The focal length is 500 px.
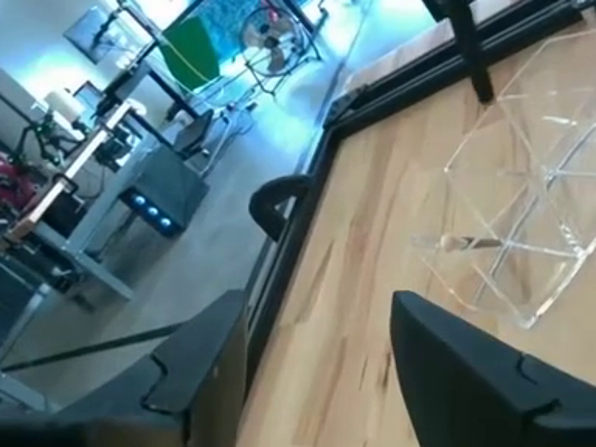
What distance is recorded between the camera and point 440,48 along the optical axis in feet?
2.02

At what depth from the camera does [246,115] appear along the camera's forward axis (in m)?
4.47

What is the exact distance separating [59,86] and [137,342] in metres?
2.49

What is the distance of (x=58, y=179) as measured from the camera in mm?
3261

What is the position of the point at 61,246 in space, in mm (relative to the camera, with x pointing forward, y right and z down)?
(3186, -1537, 147)

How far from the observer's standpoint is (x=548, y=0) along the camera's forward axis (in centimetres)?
53.9

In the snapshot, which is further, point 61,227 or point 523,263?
point 61,227

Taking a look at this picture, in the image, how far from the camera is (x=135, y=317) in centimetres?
311.0

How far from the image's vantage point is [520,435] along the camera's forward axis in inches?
2.40

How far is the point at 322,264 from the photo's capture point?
0.51 metres

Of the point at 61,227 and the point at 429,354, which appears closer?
the point at 429,354

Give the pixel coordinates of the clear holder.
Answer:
(553,191)

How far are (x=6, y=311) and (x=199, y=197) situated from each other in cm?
178.1

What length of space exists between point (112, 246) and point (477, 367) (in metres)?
4.36

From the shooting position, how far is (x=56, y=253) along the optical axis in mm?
3471

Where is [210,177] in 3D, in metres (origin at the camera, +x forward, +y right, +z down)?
(4.009, -0.707, -0.365)

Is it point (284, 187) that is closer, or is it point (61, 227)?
point (284, 187)

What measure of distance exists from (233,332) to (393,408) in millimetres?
285
